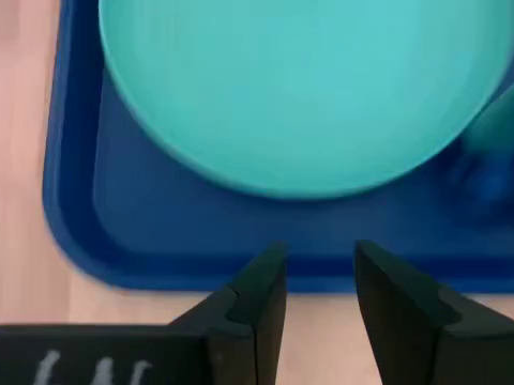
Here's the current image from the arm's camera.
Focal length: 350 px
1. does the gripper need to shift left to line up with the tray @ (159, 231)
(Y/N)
Y.
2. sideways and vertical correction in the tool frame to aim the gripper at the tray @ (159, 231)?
0.096 m to the left; 0.050 m down.
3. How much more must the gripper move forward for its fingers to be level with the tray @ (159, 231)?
Approx. 0.112 m.
